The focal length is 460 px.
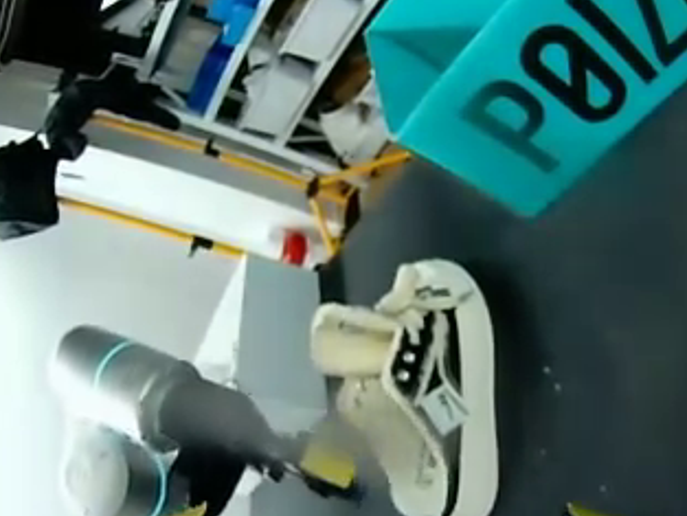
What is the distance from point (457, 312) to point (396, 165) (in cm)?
210.3

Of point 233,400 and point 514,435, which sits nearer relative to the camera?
point 514,435

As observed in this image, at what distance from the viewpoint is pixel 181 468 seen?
1.144 feet

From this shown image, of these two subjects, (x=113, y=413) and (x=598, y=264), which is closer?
(x=598, y=264)

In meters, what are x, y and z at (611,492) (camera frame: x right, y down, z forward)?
(0.173, 0.145, 0.233)

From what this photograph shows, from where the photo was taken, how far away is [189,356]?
6.455ft

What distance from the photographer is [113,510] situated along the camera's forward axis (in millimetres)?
385

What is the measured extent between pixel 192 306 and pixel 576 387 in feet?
6.758

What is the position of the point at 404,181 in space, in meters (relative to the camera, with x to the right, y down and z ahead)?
(0.086, -0.113, 0.663)

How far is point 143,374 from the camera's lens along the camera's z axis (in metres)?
0.398

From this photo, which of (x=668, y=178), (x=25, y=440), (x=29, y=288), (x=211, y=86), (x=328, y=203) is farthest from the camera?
(x=328, y=203)

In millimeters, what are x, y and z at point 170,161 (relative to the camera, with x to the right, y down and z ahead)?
(-906, -536, 2295)

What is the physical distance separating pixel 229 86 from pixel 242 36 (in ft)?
1.630

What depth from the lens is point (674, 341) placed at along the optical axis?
0.236m

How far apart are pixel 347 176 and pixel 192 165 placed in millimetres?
828

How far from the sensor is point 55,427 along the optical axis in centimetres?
147.6

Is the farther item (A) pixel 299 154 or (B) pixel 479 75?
(A) pixel 299 154

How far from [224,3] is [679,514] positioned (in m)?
2.407

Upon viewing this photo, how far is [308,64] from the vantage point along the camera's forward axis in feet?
7.651

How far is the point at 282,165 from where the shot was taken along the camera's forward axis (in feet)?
8.596

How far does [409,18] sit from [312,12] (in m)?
1.692

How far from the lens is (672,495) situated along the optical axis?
195 millimetres

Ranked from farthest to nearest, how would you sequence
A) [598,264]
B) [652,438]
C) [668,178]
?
[598,264], [668,178], [652,438]
